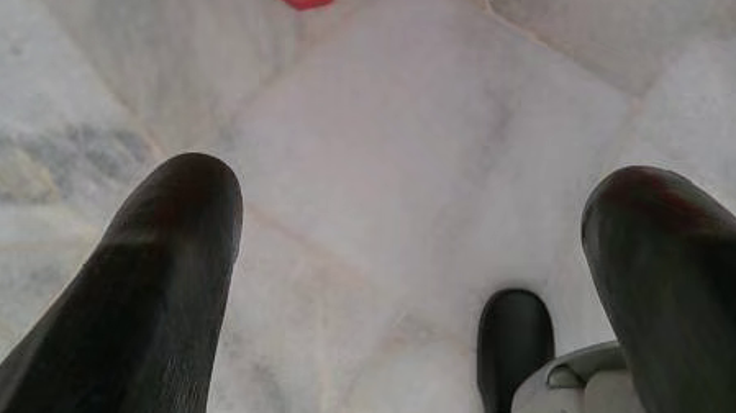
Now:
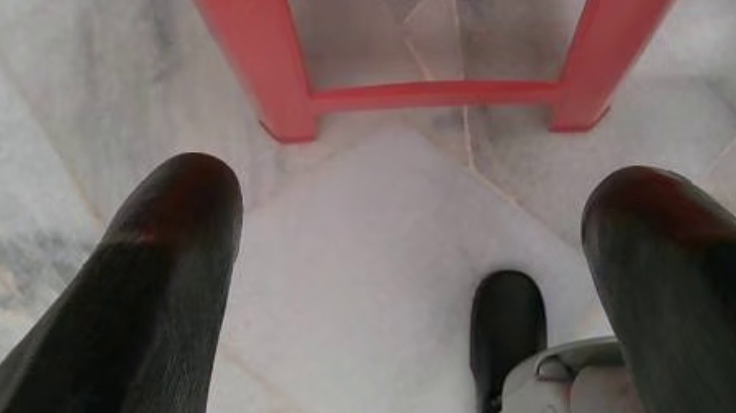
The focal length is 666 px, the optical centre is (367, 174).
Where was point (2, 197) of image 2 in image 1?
[29, 97]
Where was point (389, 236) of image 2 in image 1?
[414, 86]
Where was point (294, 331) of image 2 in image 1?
[330, 190]
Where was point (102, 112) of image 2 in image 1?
[118, 2]
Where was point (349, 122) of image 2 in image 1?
out of view
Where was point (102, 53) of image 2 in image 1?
out of view
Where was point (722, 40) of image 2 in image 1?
out of view
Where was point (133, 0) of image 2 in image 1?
out of view
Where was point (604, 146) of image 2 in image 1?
out of view
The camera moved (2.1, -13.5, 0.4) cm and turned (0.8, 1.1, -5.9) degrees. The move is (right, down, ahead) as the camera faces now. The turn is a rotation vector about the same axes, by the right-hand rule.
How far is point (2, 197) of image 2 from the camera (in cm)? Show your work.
In image 1: (29, 97)
Lens distortion: small
With the camera's turn undone = (29, 97) rotated by (-0.8, -1.1, 5.9) degrees = (23, 70)
Shift in y = 70 - 197 = -127 px
Pixels from centre = 70 - 174 = -104 px
Depth = (focal length * move down - pixels from centre * move ahead) / shift = (666 * (-13.5) - (-104) * 0.4) / (-127) = (-8991 - (-41.6)) / (-127) = -8949.4 / (-127) = 70.5 cm
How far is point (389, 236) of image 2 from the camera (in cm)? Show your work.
In image 1: (414, 86)
Lens distortion: small
With the camera's turn undone = (414, 86) rotated by (-0.8, -1.1, 5.9) degrees = (409, 100)
Shift in y = 100 - 236 = -136 px
Pixels from centre = 100 - 174 = -74 px
Depth = (focal length * move down - pixels from centre * move ahead) / shift = (666 * (-13.5) - (-74) * 0.4) / (-136) = (-8991 - (-29.6)) / (-136) = -8961.4 / (-136) = 65.9 cm
